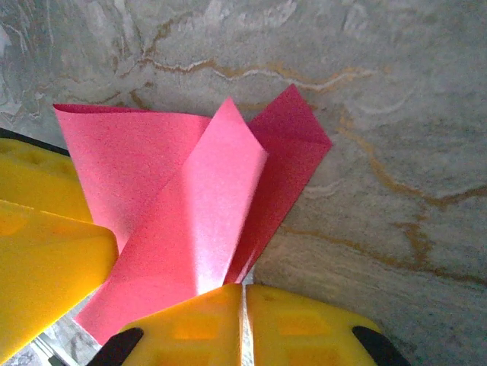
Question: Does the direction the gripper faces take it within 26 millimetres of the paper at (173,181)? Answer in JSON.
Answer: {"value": false}

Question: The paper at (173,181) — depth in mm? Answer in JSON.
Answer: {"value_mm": 87}

